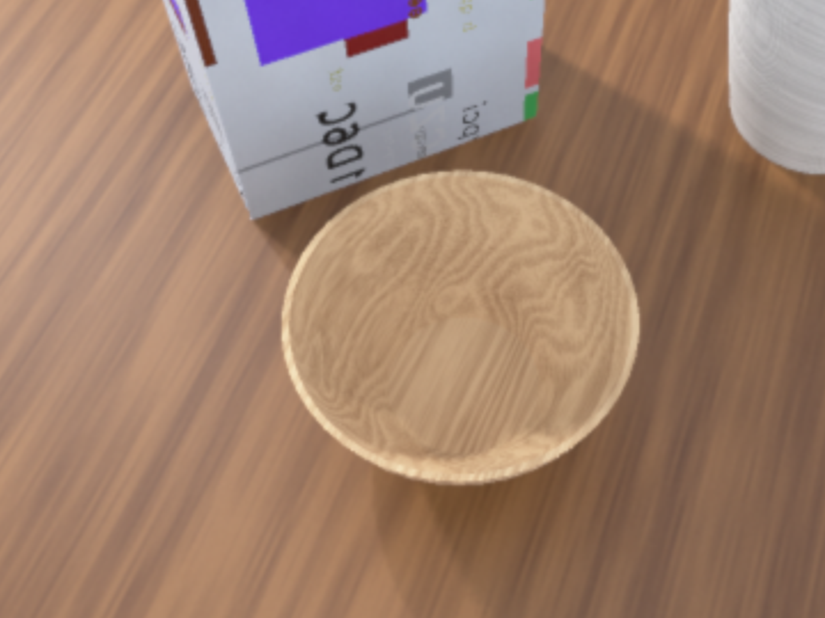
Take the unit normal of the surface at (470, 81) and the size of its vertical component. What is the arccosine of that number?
90°
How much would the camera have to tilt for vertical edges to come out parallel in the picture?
60°
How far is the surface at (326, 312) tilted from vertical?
27°
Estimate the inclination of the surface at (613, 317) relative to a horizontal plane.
68°
